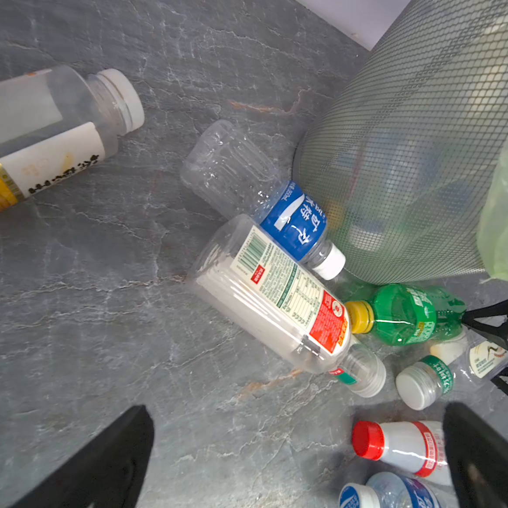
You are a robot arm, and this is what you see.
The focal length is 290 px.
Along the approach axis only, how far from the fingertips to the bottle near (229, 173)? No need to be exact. Roughly 17 cm.
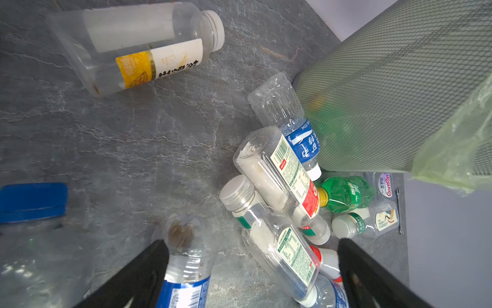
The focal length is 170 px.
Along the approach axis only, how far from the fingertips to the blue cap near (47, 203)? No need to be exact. Roughly 3 cm.
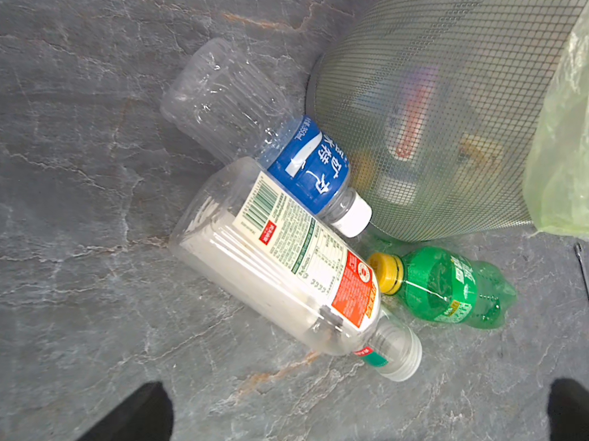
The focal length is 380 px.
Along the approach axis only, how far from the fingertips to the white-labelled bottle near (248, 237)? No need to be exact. Roughly 11 cm.
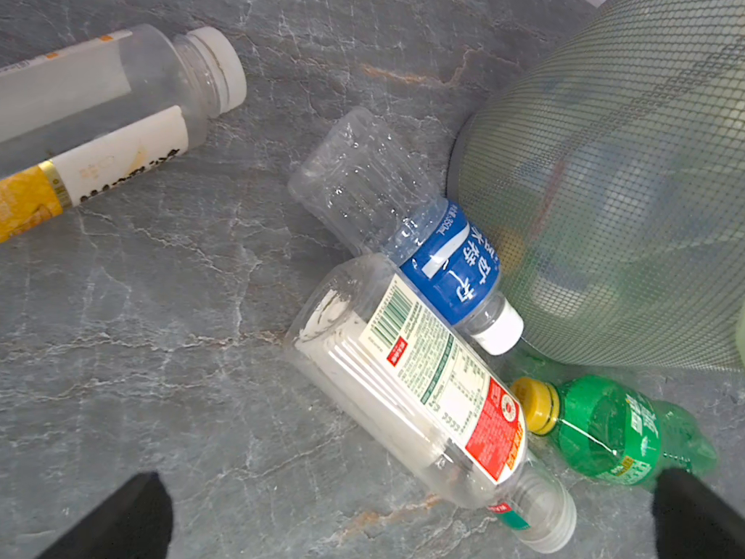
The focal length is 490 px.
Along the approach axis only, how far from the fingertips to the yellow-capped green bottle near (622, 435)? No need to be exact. Roughly 16 cm.
